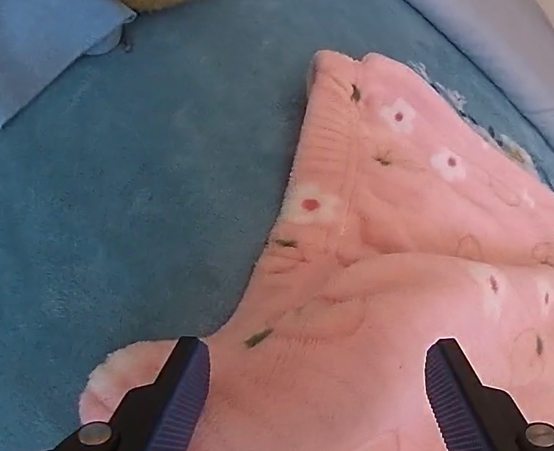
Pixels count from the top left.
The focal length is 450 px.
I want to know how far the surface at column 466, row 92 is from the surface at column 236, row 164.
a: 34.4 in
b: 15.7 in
b: 15.7 in

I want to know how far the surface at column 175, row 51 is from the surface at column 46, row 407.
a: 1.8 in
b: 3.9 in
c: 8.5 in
c: 8.5 in

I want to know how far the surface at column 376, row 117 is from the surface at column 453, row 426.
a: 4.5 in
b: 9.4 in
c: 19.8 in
b: 9.4 in

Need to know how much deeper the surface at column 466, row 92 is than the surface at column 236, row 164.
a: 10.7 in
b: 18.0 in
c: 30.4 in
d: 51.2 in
a: 10.7 in

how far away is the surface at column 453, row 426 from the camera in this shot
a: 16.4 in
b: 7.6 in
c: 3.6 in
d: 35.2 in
c: 3.6 in

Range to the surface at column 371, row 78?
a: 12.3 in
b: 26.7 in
a: 12.3 in

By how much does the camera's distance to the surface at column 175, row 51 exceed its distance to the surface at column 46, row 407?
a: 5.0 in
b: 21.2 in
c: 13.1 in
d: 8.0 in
a: 5.0 in

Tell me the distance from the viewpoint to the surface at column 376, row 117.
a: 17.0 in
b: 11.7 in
b: 11.7 in

